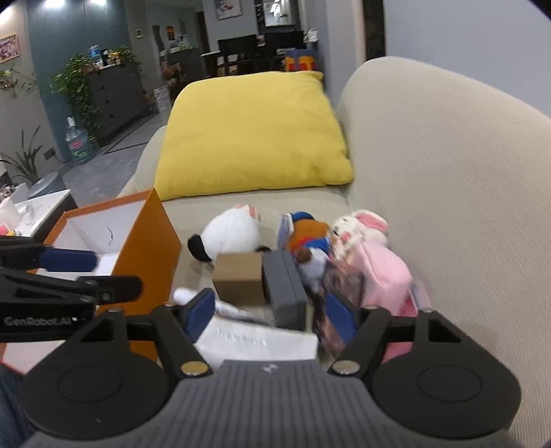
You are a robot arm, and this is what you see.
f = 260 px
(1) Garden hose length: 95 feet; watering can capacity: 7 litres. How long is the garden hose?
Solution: 95 feet
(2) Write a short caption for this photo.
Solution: A robot gripper faces a pile of soft toys and boxes on a sofa.
(3) is the spot at pixel (93, 209) closer than 50 centimetres to the camera
Yes or no?
Solution: Yes.
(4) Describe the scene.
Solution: Several plush toys and small boxes are piled on a pale sofa, in front of a cushion. An open box stands to the left, and black gripper parts show along the lower edge. Behind the sofa is a room with plants, dark furniture and pictures on the walls.
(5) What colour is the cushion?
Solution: Yellow
